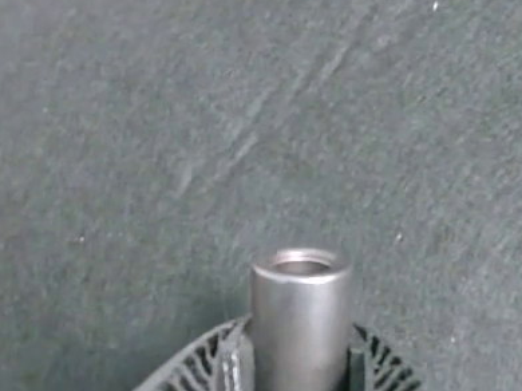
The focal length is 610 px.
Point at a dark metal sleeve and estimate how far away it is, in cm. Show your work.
Pixel: (300, 287)
Endpoints: (254, 351), (345, 351)
Apparent size = 345 − 254 = 91 px
Real size ≈ 1.8 cm
Distance = focal length × real size / apparent size = 610 × 1.8 / 91 = 12.1 cm
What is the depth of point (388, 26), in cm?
17.8
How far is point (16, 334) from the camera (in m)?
0.182
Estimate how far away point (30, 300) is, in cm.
18.3
